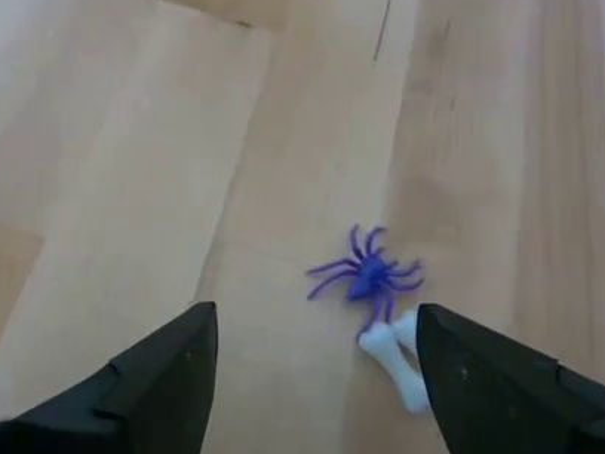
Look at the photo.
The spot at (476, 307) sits 14 centimeters from the camera.
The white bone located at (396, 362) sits 13 centimeters from the camera.
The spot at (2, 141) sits 13 centimeters from the camera.
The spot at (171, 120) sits 15 centimeters from the camera.
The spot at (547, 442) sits 6 centimeters from the camera.
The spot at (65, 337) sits 12 centimeters from the camera.
